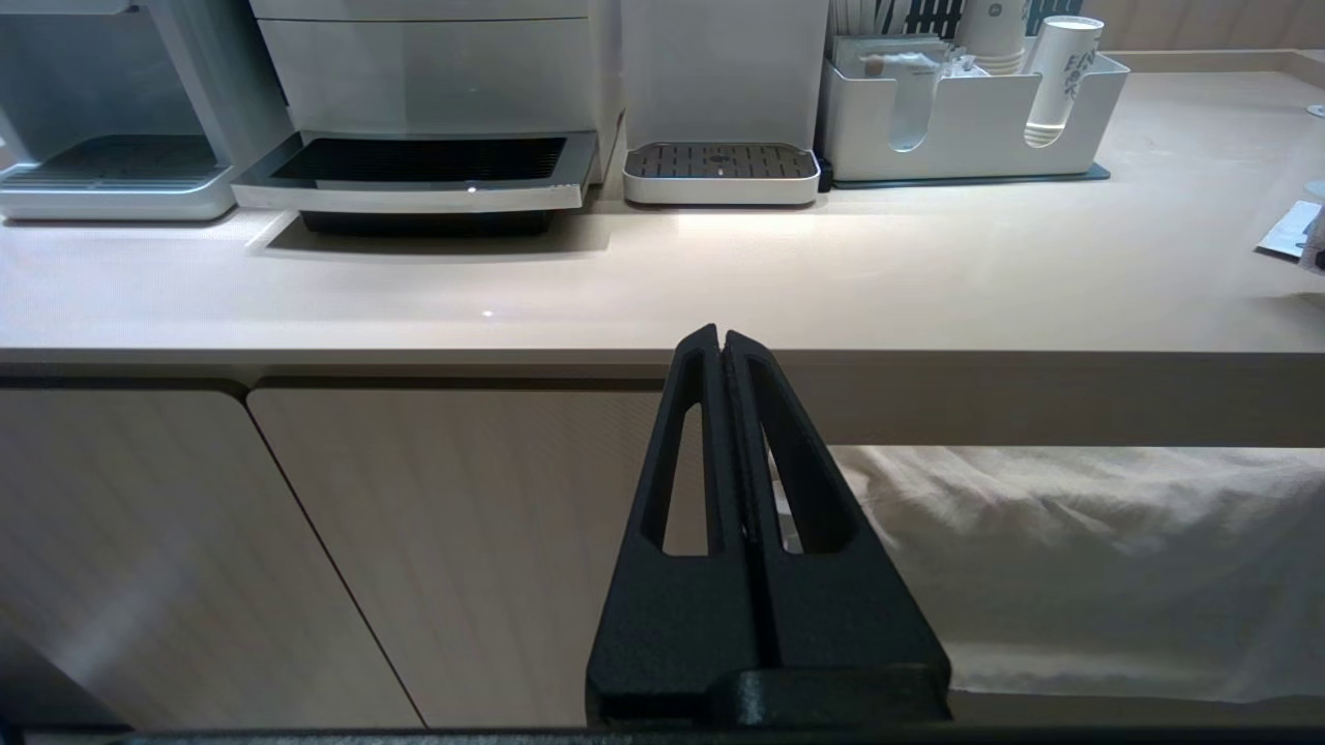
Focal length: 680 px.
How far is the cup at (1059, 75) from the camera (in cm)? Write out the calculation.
Physical size ≈ 5.4 cm
Edges: (1026, 61), (1080, 85)
Apparent size = √((1080 − 1026)² + (85 − 61)²) = 59 px
Distance = focal length × physical size / apparent size = 680 × 5.4 / 59 = 62.2 cm
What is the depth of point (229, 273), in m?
0.555
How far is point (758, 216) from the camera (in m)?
0.626
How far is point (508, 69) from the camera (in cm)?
59.5
